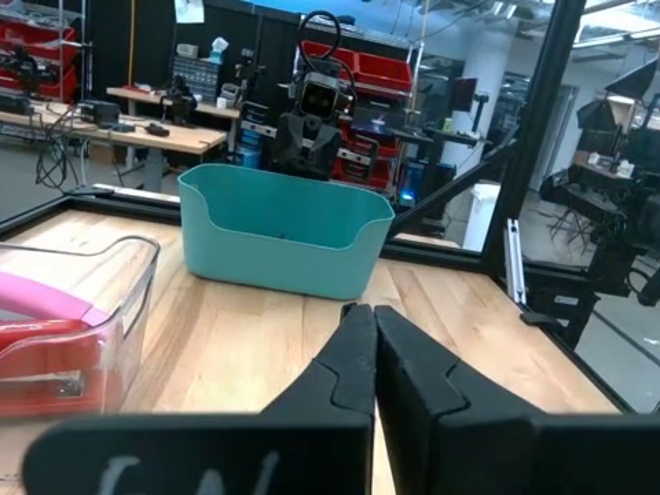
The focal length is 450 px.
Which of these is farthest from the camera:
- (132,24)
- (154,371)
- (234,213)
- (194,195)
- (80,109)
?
(132,24)

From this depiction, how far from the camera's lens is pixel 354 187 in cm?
67.5

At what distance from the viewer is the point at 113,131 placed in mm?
1945

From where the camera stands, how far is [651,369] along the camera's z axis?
2.42 meters

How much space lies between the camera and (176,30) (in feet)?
13.77

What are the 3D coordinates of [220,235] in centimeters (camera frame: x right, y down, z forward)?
(-13.0, -1.4, 53.4)

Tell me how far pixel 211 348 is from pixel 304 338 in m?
0.10

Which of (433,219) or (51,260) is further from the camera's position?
(433,219)

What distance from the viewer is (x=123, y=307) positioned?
0.29 meters

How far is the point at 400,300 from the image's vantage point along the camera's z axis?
24.53 inches

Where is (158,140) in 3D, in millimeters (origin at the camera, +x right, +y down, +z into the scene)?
(-751, -467, 1959)

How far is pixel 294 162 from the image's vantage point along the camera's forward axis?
55.7 cm

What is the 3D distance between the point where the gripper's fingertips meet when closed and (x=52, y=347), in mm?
242

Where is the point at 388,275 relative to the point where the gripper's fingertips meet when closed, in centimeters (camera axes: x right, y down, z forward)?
(8.2, 2.5, 60.1)

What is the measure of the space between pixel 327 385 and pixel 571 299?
874mm

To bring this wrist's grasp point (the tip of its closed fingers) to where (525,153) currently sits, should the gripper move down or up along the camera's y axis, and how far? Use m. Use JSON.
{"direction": "up", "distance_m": 0.176}

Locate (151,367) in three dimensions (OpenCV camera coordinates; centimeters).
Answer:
(-15.4, 10.5, 38.6)

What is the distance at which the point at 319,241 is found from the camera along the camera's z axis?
0.71 meters

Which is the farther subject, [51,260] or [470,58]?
[470,58]

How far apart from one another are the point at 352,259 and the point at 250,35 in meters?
4.41

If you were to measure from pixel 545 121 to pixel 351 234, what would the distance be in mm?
365

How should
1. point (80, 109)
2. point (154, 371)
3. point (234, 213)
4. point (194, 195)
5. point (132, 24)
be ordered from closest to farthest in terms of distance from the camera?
point (154, 371) → point (194, 195) → point (234, 213) → point (80, 109) → point (132, 24)

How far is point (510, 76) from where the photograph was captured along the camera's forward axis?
168.17 inches

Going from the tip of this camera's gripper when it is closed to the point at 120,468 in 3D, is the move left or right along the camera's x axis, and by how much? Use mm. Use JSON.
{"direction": "left", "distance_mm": 28}

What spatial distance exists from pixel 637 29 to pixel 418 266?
5.18m

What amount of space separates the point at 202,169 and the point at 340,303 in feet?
0.87

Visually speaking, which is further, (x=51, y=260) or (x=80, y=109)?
(x=80, y=109)
